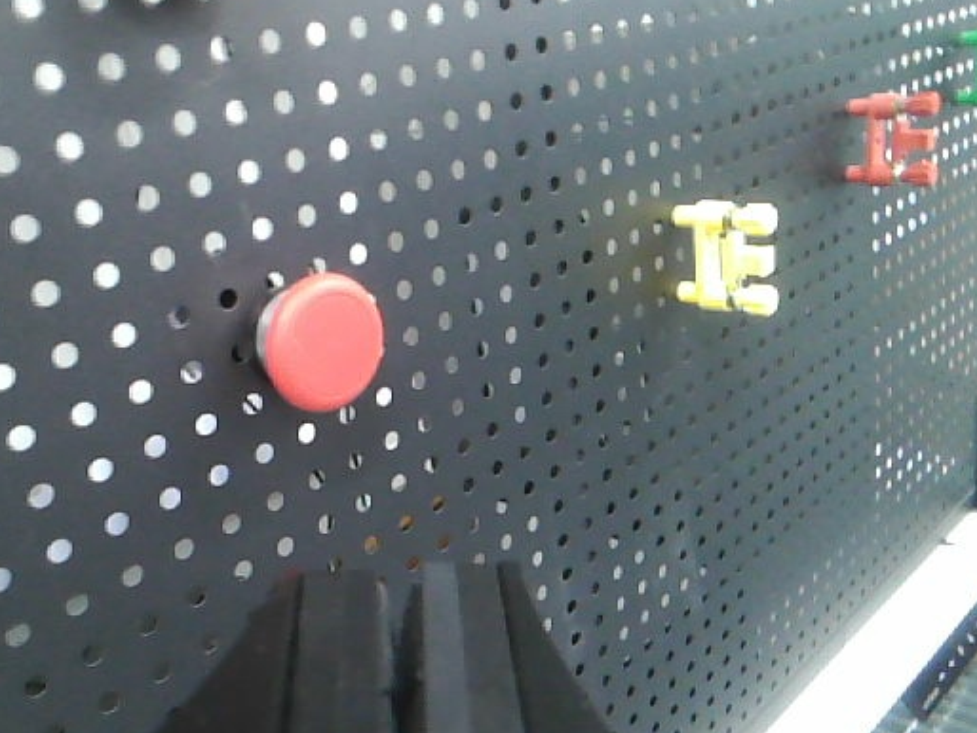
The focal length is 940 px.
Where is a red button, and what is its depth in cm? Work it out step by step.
Pixel: (324, 327)
Opposite edges: (294, 283), (353, 400)
Apparent span = √((353 - 294)² + (400 - 283)²) = 131 px
Real span ≈ 3.7 cm
Depth = focal length · real span / apparent span = 940 · 3.7 / 131 = 26.5 cm
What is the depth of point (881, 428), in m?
0.581
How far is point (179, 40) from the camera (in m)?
0.246
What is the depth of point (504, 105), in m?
0.328
